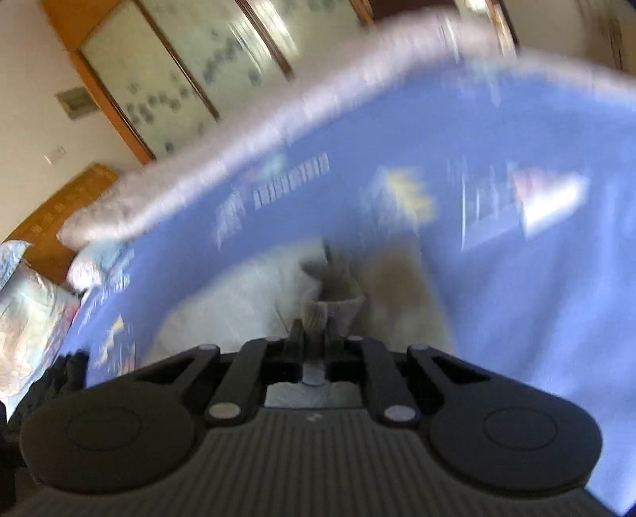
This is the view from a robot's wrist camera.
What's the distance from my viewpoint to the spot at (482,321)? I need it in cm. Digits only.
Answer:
18
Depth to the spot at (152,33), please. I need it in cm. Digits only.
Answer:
142
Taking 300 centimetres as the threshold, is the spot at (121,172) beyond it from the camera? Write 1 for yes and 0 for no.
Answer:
0
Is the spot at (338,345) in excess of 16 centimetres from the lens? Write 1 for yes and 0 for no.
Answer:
0
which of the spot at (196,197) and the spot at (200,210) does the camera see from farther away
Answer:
spot at (196,197)
